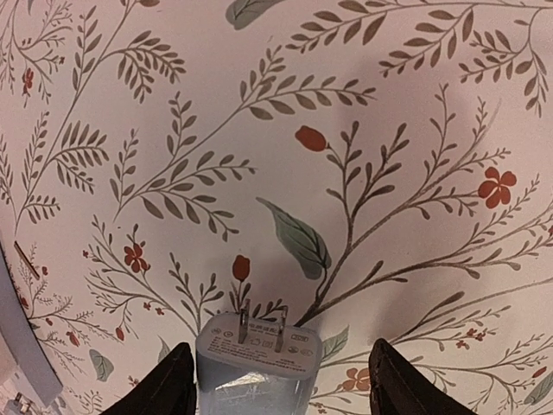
- How far away is the pale blue two-pin plug seen at (255, 363) from the hand's fingertips? Report lengths in centimetres. Just the number.
= 1.4
